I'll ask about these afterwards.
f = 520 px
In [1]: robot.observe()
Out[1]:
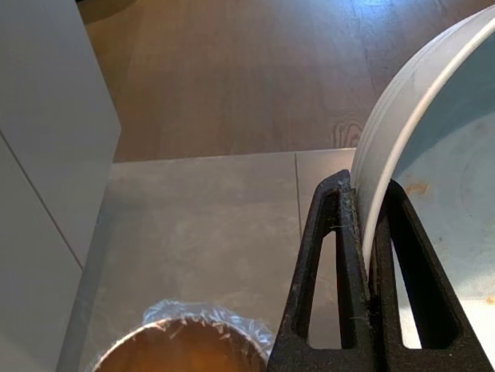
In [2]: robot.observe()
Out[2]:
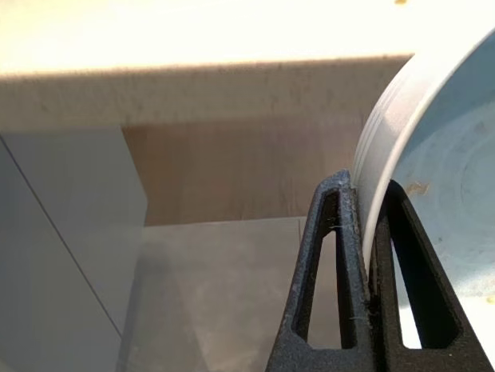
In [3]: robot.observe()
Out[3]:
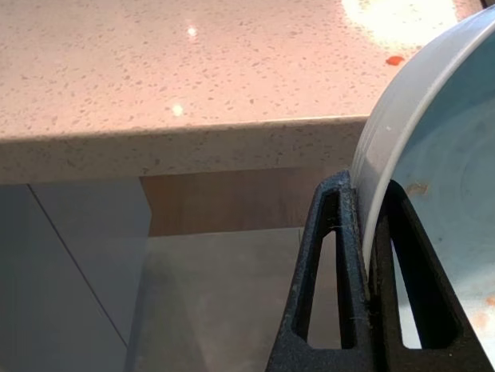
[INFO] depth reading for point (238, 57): 37.6 cm
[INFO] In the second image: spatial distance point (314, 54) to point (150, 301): 97.3 cm
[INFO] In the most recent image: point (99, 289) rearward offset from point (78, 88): 55.2 cm
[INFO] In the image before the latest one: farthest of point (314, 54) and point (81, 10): point (81, 10)
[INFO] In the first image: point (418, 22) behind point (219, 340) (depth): 94.3 cm
